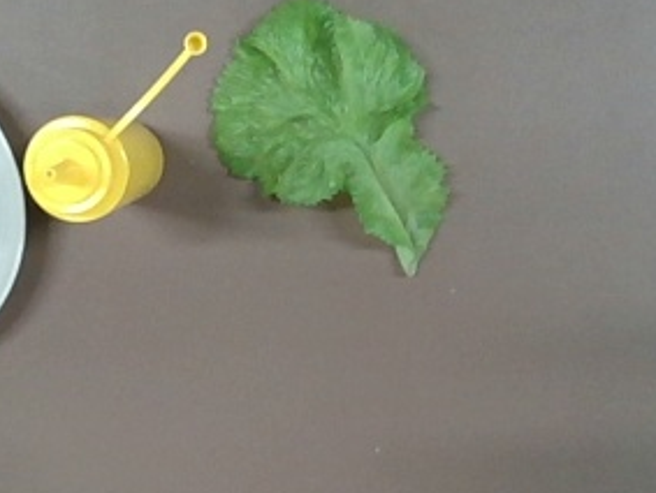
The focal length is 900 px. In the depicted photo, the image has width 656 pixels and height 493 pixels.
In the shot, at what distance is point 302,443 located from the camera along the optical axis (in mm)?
561

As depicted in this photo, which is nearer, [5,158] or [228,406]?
[5,158]

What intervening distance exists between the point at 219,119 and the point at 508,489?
0.292m

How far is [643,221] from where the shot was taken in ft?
1.803

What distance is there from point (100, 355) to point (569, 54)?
330mm

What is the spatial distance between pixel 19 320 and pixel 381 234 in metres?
0.230

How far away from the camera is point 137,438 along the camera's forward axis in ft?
1.831

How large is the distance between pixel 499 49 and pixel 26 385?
351 millimetres

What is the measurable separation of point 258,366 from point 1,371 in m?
0.165

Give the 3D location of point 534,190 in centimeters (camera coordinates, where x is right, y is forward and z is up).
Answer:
(12.0, 54.6, 3.1)

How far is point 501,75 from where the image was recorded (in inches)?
21.14

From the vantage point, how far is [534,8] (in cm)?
53.3

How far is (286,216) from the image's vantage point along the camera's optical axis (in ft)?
1.784

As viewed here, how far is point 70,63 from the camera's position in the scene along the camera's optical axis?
0.528 metres

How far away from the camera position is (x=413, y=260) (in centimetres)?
54.2

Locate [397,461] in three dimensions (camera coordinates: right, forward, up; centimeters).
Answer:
(4.3, 56.4, -13.7)

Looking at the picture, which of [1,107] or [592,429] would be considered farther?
[592,429]

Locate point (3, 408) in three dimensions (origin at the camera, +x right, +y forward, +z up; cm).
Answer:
(-20.9, 55.4, -10.4)

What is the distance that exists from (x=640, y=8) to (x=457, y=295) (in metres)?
0.190

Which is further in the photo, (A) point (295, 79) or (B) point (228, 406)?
(B) point (228, 406)

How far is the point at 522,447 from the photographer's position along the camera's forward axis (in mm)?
565
